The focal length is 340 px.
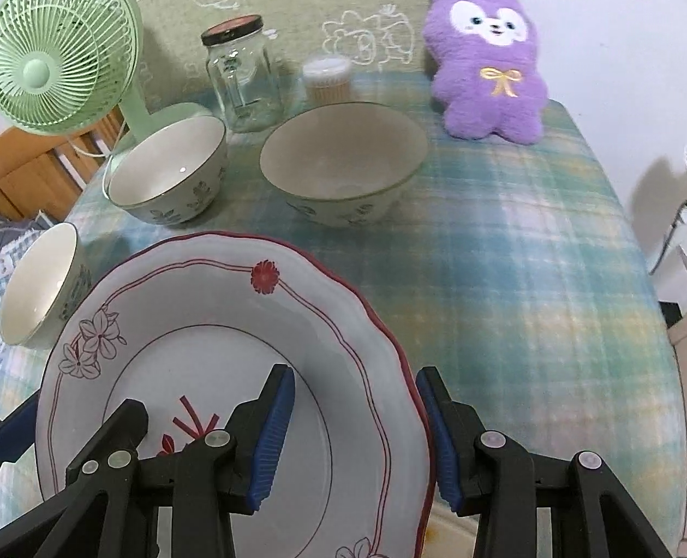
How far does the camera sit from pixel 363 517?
0.083 metres

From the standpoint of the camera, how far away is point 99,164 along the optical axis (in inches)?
22.13

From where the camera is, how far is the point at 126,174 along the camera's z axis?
10.67 inches

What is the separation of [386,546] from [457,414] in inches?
1.76

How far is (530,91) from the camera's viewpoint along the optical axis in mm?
277

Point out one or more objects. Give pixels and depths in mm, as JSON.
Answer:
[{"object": "tabletop", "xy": [519, 271], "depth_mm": 235}]

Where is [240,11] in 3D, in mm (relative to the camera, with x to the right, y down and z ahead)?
(-146, -373, 341)

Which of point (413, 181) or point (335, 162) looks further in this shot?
point (413, 181)

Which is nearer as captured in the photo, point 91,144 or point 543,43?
point 543,43

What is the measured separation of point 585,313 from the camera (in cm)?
20.9

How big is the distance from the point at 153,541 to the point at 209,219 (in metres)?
0.289

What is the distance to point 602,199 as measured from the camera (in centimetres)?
26.7

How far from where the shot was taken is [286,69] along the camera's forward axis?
424mm

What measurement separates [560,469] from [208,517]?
0.084 meters

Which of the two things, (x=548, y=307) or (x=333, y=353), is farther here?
(x=548, y=307)

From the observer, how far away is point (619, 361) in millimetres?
184

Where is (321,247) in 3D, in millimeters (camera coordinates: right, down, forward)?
(-17, -25, 268)

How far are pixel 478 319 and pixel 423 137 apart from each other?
13.6 cm
